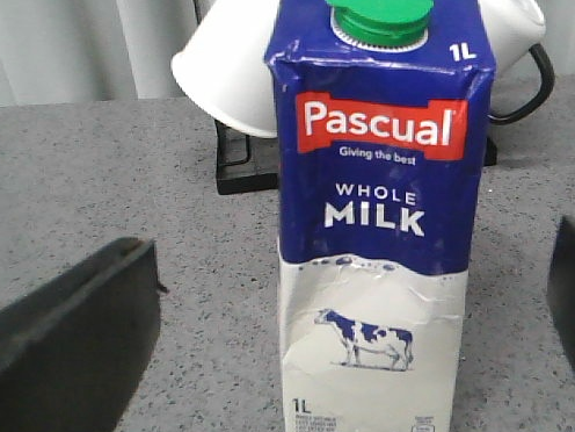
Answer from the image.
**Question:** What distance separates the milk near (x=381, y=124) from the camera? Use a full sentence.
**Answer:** Along the camera's viewing axis, the milk near (x=381, y=124) is 18.1 centimetres out.

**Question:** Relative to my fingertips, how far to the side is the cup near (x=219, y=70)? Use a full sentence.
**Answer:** The left/right displacement of the cup near (x=219, y=70) relative to the tool tip is 8.0 centimetres left.

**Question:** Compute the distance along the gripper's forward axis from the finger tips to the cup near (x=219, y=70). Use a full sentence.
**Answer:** In the pointing direction, the distance still to close between the jaws and the cup near (x=219, y=70) is 25.8 centimetres.

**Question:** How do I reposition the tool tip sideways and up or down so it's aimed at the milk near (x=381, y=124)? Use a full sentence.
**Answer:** The lateral and vertical move bringing the gripper in line with the milk near (x=381, y=124) is 1.1 centimetres right and 1.4 centimetres up.

